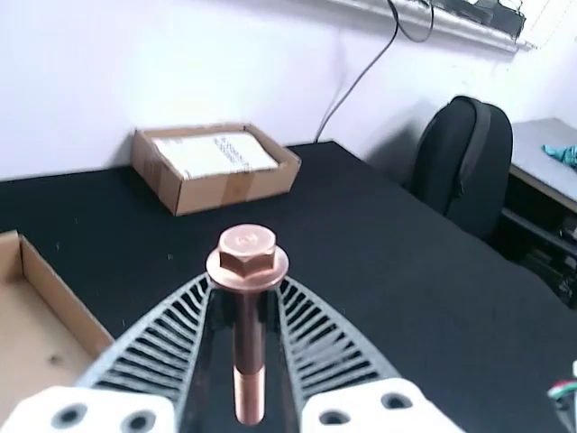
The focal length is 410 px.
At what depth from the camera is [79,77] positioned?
1.386ft

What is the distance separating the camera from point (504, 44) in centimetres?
101.7

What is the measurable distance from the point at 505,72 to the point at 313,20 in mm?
792

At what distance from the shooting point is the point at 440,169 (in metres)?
0.883

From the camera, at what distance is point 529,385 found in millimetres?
460

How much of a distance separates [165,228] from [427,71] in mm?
685

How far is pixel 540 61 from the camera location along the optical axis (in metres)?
1.223

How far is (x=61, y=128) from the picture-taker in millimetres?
443

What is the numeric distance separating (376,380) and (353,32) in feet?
2.159

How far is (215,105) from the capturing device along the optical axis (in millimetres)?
560

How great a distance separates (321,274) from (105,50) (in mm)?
335

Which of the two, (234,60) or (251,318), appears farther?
(234,60)

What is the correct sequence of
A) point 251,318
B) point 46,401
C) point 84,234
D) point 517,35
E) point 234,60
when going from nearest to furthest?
point 46,401 < point 251,318 < point 84,234 < point 234,60 < point 517,35

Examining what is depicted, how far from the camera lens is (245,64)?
1.804 ft

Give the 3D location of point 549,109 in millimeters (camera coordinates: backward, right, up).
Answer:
(-1543, 1015, 378)

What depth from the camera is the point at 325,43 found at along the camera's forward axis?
2.047ft

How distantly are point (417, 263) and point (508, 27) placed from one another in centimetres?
81.0

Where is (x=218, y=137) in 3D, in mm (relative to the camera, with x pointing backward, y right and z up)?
(-561, -83, 100)

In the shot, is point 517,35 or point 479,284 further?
point 517,35

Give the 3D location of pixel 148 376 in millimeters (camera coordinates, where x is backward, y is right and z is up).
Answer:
(-82, -26, -33)

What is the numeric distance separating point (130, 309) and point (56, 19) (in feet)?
0.888

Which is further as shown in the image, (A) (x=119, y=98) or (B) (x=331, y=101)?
(B) (x=331, y=101)

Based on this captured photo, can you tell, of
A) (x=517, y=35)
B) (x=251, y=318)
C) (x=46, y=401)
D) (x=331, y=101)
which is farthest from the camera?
(x=517, y=35)
